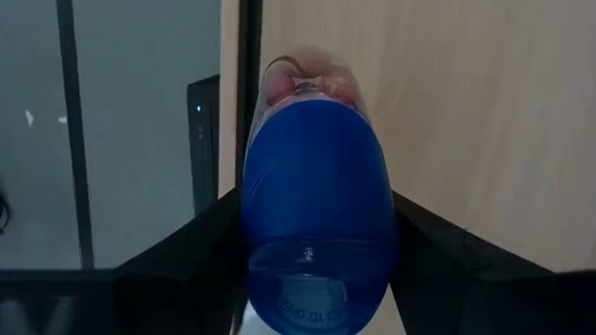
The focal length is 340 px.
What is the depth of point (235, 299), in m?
0.083
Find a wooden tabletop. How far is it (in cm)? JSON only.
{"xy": [453, 81], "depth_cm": 18.5}
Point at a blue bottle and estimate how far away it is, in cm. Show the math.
Position in the image: (311, 209)
Edge pixels: (241, 194), (390, 187)
Apparent span = √((390 - 241)² + (194 - 187)²) = 149 px
Physical span ≈ 3.7 cm
Distance from the camera = focal length · physical span / apparent span = 340 · 3.7 / 149 = 8.4 cm
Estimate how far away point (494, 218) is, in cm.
19.4
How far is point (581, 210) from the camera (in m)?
0.182
